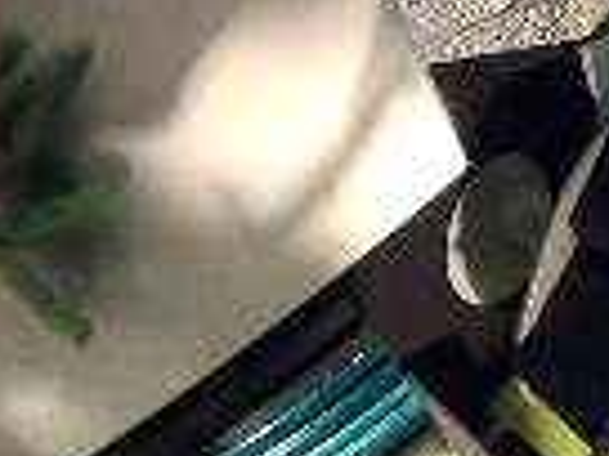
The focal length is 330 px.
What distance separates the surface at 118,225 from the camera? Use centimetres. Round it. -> 11
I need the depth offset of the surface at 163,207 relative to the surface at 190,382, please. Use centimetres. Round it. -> -2
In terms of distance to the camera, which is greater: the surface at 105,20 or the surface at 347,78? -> surface at 347,78
